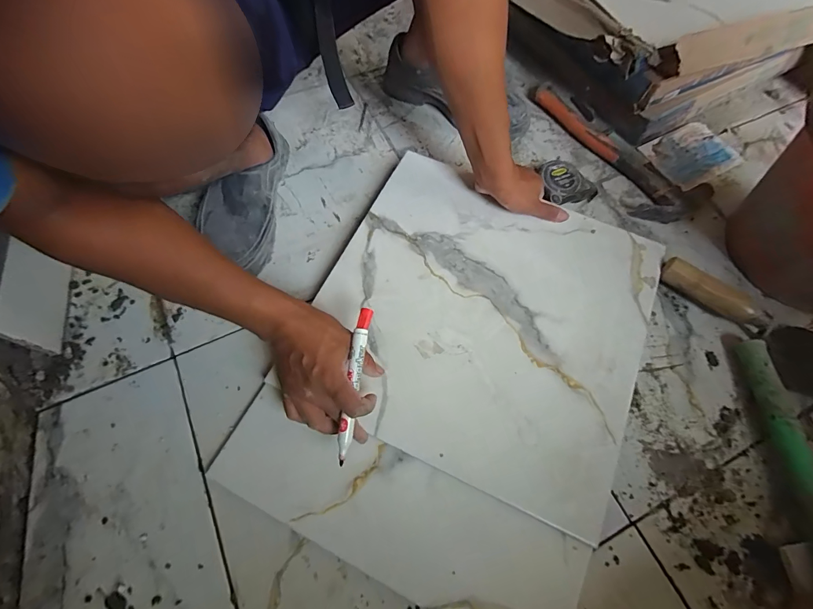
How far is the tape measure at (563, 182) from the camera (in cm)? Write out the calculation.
Opposite edges: (543, 189), (597, 189)
True span parallel to the image plane ≈ 8.3 cm
Span in pixels = 597 - 543 = 54 px
Focal length ≈ 380 px
Depth = focal length * true span / span in pixels = 380 * 8.3 / 54 = 58.4 cm
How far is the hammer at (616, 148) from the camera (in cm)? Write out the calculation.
Opposite edges: (529, 92), (709, 202)
True span parallel to the image plane ≈ 34.3 cm
Span in pixels = sqrt((709 - 529)^2 + (202 - 92)^2) = 211 px
Depth = focal length * true span / span in pixels = 380 * 34.3 / 211 = 61.8 cm
